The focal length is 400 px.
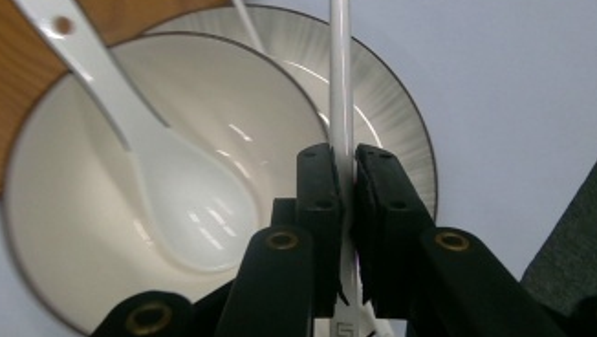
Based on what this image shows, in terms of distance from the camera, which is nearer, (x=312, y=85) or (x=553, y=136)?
(x=312, y=85)

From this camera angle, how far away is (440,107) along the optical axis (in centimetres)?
24.4

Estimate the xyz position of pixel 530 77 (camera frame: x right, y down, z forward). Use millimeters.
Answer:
(154, -60, 259)

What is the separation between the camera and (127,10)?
0.227 metres

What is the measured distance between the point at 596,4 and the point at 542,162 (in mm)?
137

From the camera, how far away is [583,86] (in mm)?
263

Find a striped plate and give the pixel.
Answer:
(389, 99)

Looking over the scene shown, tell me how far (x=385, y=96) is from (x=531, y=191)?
0.373 ft

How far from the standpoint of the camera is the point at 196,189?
6.97 inches

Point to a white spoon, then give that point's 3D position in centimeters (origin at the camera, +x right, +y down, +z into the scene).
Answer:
(169,191), at (-5.5, 1.0, 17.2)

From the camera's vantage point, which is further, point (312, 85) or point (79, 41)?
point (312, 85)

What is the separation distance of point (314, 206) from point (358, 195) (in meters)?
0.022

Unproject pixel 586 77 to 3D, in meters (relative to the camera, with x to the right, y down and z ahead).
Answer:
(0.198, -0.062, 0.266)

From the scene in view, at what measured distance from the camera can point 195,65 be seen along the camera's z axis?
0.550ft

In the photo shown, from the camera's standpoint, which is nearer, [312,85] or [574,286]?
[312,85]

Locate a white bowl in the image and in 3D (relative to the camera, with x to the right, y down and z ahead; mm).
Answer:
(270, 116), at (-13, -24, 182)

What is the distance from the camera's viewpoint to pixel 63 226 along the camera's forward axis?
0.500 ft

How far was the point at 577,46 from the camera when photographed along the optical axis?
0.887 feet

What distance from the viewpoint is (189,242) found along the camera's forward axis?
0.580ft

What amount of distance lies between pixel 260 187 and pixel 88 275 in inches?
3.19

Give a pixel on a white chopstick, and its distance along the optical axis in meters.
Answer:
(341, 54), 0.107 meters
